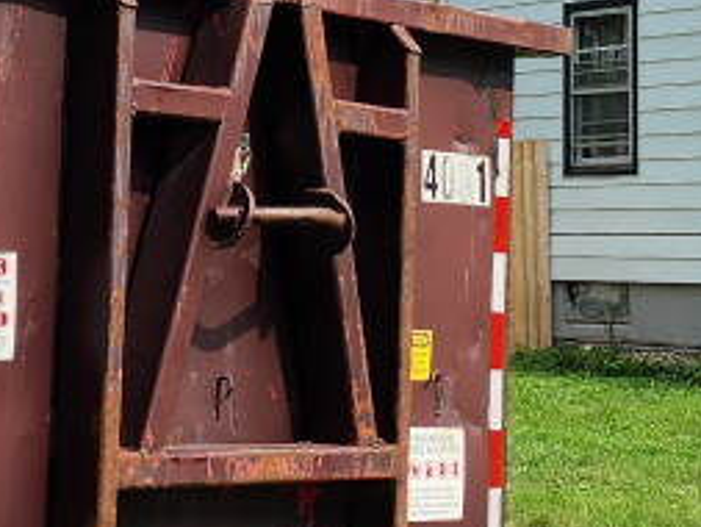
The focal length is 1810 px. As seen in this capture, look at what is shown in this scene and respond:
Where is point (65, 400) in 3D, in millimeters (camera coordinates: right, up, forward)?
(-651, -313, 4109)

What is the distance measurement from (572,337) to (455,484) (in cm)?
1123

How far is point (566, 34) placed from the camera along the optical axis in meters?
5.36

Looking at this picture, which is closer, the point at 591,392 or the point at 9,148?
the point at 9,148

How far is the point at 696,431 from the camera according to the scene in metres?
11.4

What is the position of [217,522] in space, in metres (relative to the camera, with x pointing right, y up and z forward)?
(-0.32, -0.63, 4.38)

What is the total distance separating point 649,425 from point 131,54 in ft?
26.5

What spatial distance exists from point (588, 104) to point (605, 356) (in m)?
2.31

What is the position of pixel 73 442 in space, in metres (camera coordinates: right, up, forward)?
(-0.63, -0.41, 4.10)

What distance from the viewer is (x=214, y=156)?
415 centimetres

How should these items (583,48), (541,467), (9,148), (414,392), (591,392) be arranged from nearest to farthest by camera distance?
(9,148), (414,392), (541,467), (591,392), (583,48)

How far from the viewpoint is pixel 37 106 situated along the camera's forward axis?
4052 millimetres

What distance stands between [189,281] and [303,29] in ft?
2.23

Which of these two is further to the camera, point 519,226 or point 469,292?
point 519,226

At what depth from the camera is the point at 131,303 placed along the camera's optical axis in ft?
13.7

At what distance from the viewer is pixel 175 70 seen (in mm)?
4258

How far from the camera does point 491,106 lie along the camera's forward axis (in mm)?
5121

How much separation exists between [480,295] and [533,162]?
11.2 m

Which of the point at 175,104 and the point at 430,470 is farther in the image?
the point at 430,470

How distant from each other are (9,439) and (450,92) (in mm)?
1642

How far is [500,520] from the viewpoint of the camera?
201 inches

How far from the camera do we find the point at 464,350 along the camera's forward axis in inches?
198

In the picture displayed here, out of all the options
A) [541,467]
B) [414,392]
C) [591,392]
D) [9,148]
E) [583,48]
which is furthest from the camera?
[583,48]
